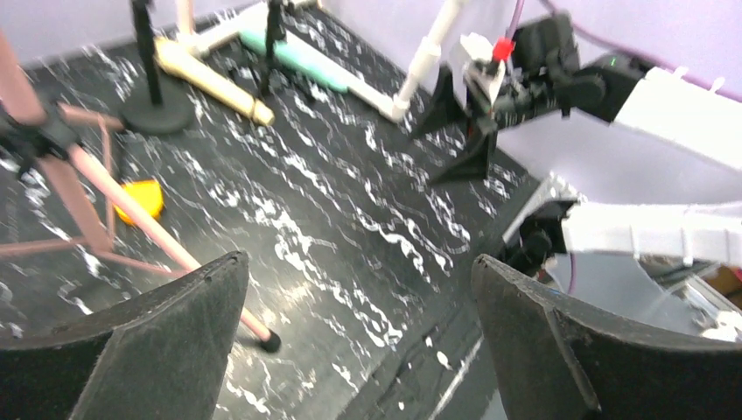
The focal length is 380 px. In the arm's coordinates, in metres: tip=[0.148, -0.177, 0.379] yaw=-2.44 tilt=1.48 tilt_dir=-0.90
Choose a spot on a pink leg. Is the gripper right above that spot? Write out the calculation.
Pink leg: at (86, 164)
Going straight down, the gripper lands at: (264, 398)
Error right in the picture ≈ -0.177 m
Error up in the picture ≈ 0.126 m
Picture right, in the arm's axes = (cos(yaw), sin(yaw)) = (cos(-2.44), sin(-2.44)) = (-0.764, -0.645)
Picture up, in the arm's axes = (-sin(yaw), cos(yaw)) = (0.645, -0.764)
Move = error right * picture right + error up * picture up = -0.177 * (-0.764, -0.645) + 0.126 * (0.645, -0.764) = (0.216, 0.018) m
Target = tip + move = (0.148, -0.177) + (0.216, 0.018) = (0.364, -0.159) m
Length of the move = sqrt(0.216^2 + 0.018^2) = 0.217 m
Lined up (within 0.02 m)? 0.217 >= 0.02, so no
